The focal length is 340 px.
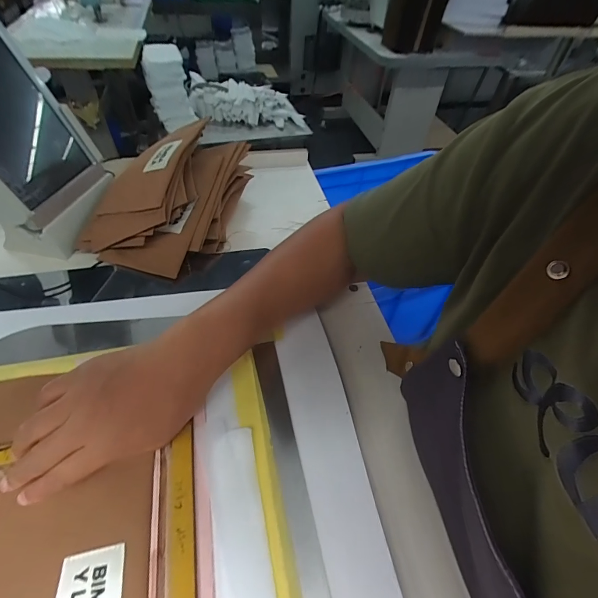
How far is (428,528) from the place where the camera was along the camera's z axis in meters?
0.276

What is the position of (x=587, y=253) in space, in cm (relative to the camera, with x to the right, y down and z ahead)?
(15.3, -2.4, 18.3)

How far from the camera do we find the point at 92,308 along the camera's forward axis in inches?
14.69

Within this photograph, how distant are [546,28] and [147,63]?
6.166 feet

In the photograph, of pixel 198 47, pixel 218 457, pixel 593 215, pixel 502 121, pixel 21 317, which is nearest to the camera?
pixel 593 215

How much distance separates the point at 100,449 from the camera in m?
0.238

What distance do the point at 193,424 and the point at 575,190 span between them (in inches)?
12.30

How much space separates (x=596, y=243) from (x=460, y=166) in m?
0.104

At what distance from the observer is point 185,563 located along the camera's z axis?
234 mm

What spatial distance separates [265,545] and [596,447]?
0.217 m

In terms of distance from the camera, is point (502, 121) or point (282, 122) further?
point (282, 122)

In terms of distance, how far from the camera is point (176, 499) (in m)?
0.257

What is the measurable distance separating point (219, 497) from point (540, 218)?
291mm

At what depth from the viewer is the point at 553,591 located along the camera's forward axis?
0.537 feet

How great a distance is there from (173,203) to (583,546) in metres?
0.451

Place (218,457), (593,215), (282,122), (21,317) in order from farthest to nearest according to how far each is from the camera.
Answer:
(282,122) → (21,317) → (218,457) → (593,215)

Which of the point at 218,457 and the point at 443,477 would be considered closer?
the point at 443,477

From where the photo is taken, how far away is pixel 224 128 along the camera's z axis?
1.565 metres

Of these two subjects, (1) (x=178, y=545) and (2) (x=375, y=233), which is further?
(2) (x=375, y=233)

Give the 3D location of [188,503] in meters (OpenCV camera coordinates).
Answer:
(-0.082, 0.152, 0.256)

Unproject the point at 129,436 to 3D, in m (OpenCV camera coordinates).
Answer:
(-0.120, 0.098, 0.244)

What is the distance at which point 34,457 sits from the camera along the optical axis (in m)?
0.239

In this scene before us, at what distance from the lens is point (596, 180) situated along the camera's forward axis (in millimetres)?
182
